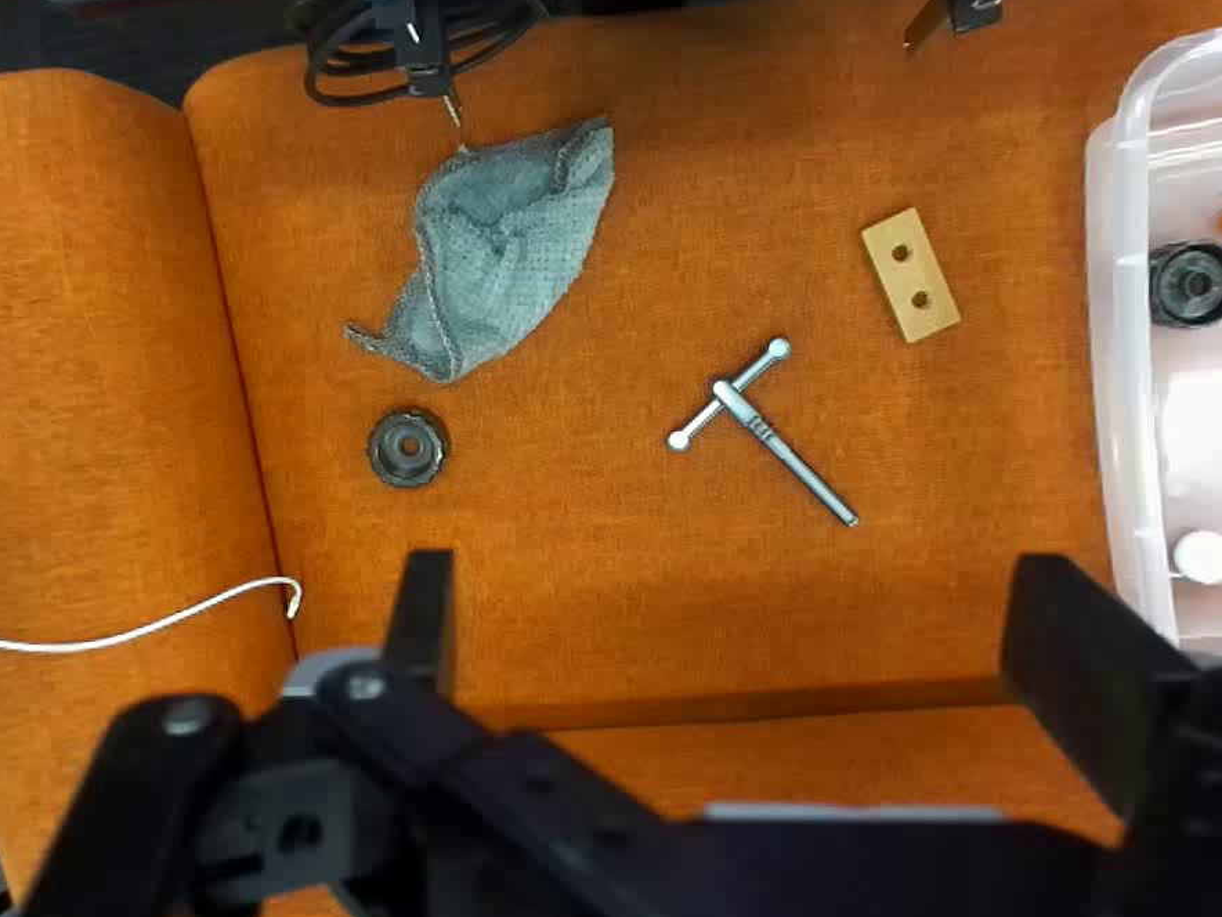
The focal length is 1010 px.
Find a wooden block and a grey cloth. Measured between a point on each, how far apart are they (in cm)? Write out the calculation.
Wooden block: pixel (901, 255), depth ≈ 73.0 cm
Grey cloth: pixel (509, 206), depth ≈ 74.6 cm
Offset in the image plane ≈ 28.6 cm
Depth offset = 74.6 - 73.0 = 1.6 cm
Distance = √(offset in the image plane² + depth offset²) = √(28.6² + 1.6²) = 28.6 cm
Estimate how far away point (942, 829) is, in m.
0.096
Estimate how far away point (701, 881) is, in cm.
7.7
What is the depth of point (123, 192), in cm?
70.2
